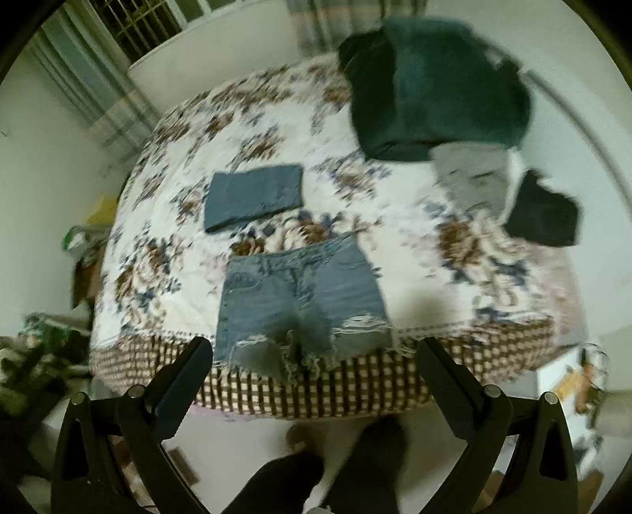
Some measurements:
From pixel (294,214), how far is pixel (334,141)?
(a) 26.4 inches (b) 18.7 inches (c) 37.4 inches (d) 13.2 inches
d
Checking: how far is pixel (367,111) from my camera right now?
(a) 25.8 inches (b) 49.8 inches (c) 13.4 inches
a
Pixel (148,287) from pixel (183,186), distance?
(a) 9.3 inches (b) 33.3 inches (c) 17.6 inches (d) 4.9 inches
c
